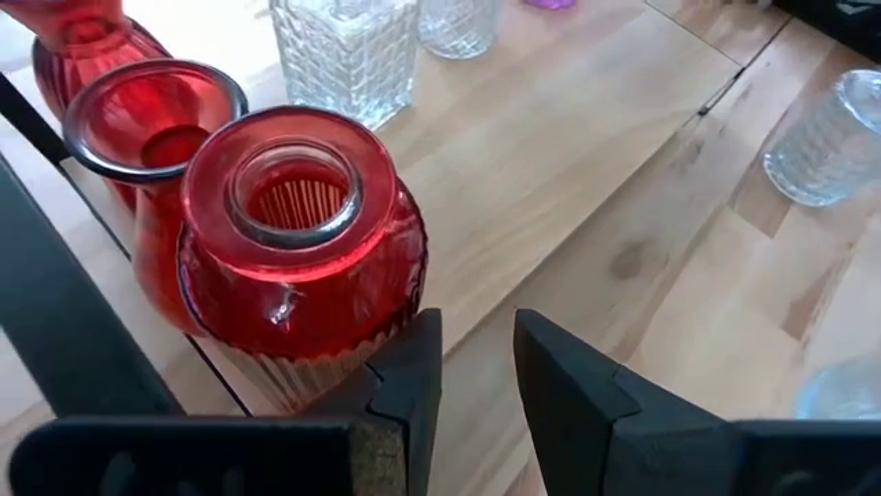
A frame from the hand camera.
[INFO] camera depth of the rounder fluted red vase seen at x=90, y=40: 0.135 m
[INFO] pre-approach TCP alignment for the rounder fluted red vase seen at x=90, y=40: 0.119 m to the left and 0.070 m up
